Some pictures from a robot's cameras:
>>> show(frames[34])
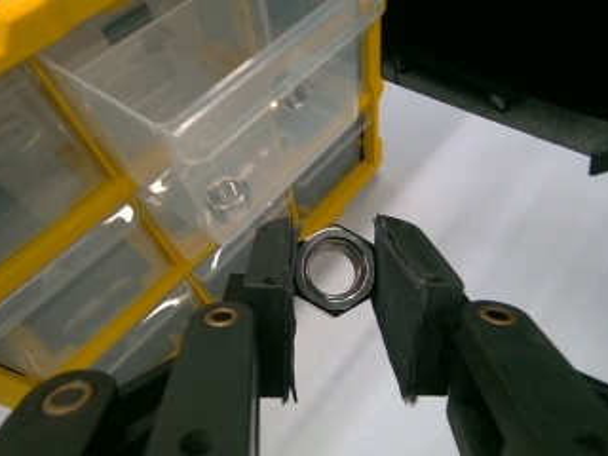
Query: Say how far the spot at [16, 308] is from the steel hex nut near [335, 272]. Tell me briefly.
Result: roughly 28.1 centimeters
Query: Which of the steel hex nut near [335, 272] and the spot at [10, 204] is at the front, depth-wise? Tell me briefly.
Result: Closer: the spot at [10, 204]
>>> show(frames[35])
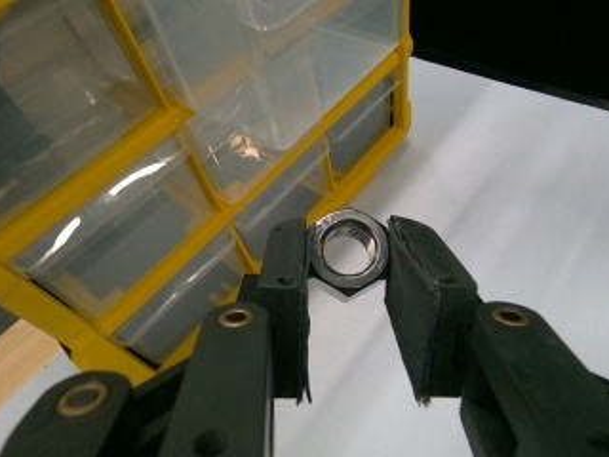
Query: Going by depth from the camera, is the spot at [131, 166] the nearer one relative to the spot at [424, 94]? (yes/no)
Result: Yes.
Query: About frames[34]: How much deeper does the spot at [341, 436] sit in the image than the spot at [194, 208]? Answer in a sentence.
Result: Depth difference is 16.4 centimeters.
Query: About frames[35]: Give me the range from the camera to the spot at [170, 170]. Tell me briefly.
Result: Close to 25.8 centimeters.
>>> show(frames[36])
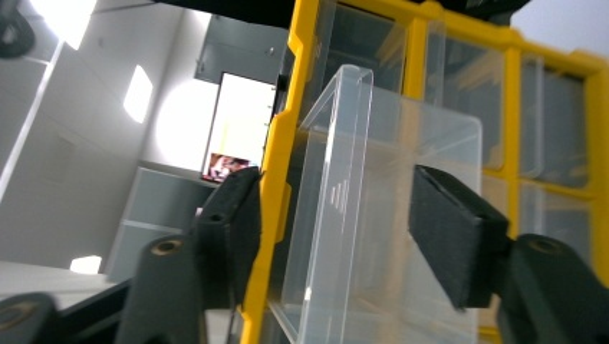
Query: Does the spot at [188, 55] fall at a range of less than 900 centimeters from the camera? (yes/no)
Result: Yes.
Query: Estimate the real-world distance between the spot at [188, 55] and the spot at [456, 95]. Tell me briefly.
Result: approx 414.9 centimeters
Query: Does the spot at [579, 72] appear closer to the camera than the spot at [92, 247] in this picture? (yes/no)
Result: Yes.
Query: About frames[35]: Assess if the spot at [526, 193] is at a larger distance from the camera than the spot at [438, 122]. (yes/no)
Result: No.
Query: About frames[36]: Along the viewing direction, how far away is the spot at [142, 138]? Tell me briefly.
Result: Close to 366.8 centimeters.
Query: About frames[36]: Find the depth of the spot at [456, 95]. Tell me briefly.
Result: 26.8 centimeters, roughly.
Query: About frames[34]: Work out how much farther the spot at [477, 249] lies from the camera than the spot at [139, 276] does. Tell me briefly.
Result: Around 13.0 centimeters, I think.
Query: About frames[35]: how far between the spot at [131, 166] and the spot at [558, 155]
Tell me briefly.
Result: Best guess: 43.0 centimeters.
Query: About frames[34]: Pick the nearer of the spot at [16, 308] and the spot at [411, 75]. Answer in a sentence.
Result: The spot at [16, 308] is nearer.
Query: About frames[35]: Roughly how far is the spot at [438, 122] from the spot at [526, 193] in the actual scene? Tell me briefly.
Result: 14.0 centimeters
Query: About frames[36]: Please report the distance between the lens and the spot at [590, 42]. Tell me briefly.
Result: Estimated at 32.4 centimeters.
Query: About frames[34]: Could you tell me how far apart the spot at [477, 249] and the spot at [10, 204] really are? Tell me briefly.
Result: Close to 39.2 centimeters.
